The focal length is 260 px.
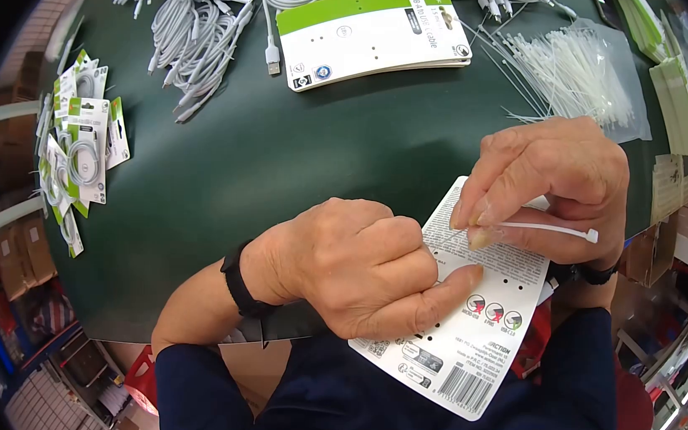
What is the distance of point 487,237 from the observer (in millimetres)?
112

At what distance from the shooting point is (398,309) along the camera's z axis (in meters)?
0.127

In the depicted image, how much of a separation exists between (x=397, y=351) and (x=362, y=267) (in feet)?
0.185

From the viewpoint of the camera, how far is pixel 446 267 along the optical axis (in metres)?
0.157

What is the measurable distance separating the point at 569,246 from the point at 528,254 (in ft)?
0.142

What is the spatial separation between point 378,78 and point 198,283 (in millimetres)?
272

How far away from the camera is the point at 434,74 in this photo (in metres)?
0.227

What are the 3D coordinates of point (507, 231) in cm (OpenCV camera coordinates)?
(8.0, 0.7, 10.9)

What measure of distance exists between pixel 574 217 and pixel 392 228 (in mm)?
101

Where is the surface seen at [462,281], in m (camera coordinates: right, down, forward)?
(0.066, 0.037, 0.131)

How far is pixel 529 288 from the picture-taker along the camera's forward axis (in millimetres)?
123

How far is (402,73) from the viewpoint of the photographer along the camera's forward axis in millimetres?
228

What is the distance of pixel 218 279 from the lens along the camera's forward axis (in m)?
0.213

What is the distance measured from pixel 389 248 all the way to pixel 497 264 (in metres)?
0.076

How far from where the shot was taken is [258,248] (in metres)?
0.198

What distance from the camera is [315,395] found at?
0.196m

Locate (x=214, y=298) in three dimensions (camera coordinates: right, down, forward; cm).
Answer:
(-12.3, 7.5, 21.3)
